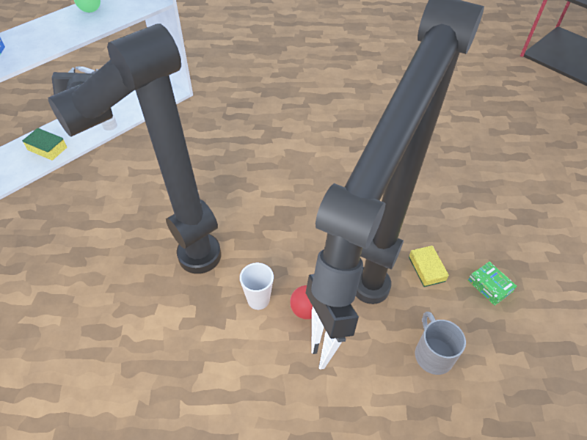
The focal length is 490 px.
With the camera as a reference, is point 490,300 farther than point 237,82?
No

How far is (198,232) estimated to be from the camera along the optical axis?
1.082 meters

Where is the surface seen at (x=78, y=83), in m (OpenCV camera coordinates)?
(-0.424, -0.270, 0.972)

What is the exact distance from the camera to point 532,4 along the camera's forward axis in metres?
1.992

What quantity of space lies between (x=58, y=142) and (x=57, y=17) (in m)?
0.331

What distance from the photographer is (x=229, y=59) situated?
1731mm

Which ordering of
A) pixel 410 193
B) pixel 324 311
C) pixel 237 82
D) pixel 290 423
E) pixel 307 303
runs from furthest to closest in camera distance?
1. pixel 237 82
2. pixel 307 303
3. pixel 290 423
4. pixel 410 193
5. pixel 324 311

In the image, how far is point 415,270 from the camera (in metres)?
1.193

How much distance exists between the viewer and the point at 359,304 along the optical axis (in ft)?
3.731

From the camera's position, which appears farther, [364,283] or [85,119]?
[364,283]

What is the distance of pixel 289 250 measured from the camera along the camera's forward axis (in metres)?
1.229

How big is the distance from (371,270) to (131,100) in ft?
3.230

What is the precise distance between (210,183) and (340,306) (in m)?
0.760

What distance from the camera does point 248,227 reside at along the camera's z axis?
1272 millimetres

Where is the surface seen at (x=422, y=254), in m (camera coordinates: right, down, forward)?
(0.311, 0.083, 1.191)

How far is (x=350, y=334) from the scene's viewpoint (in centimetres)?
70.8

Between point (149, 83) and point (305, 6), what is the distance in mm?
1349
